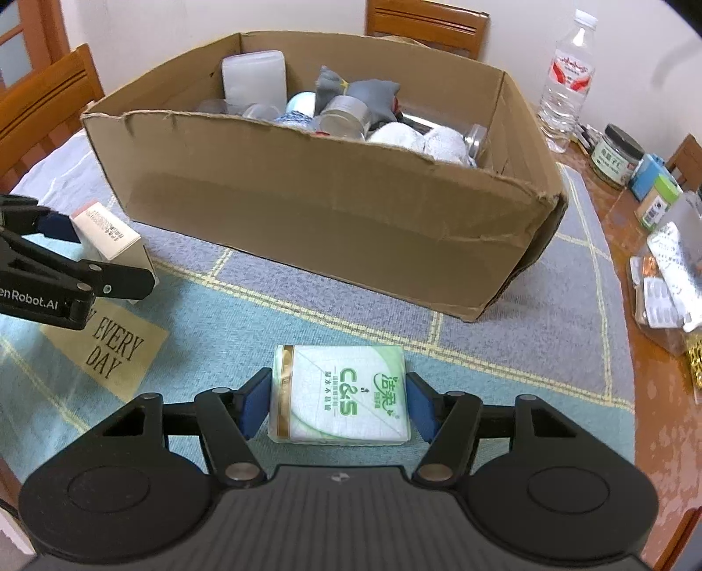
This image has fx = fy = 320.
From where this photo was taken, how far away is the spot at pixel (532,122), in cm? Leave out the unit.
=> 15.1
